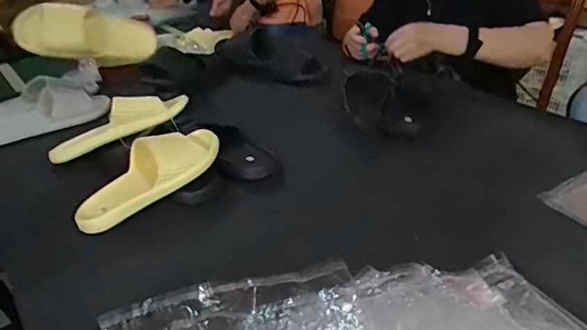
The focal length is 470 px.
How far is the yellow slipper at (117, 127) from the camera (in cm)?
87.1
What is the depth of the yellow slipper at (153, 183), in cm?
73.8
